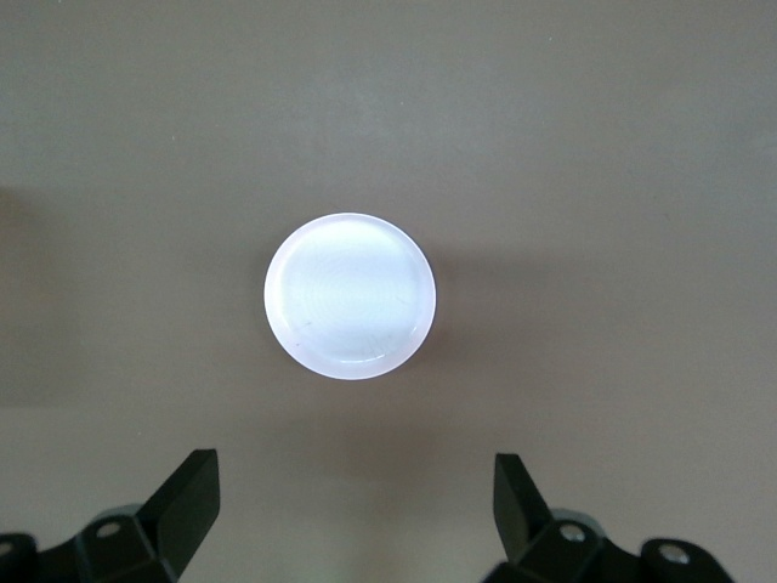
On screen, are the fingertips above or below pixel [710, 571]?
The fingertips appear above pixel [710, 571] in the image.
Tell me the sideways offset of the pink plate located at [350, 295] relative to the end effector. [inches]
The lateral move that lines the hand up with the pink plate located at [350, 295] is 1.2 in left.
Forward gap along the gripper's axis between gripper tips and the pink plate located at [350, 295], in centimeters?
Depth-wise, along the approach, the pink plate located at [350, 295] lies in front of the fingers by 36.0 cm.
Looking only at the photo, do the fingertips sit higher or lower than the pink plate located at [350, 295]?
The fingertips are lower in the photo.
